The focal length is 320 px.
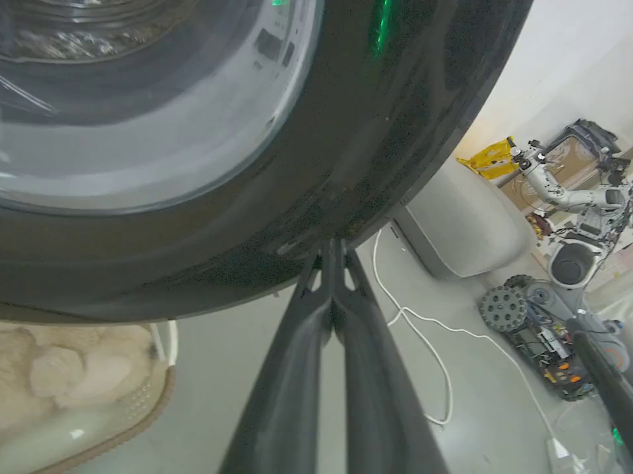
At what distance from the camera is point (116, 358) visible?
0.390 meters

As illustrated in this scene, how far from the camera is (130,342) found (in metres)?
0.396

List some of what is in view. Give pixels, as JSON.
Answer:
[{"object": "door", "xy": [330, 152]}, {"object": "white cable", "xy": [428, 342]}]

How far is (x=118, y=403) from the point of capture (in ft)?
1.264

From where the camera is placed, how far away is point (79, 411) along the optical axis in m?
0.375
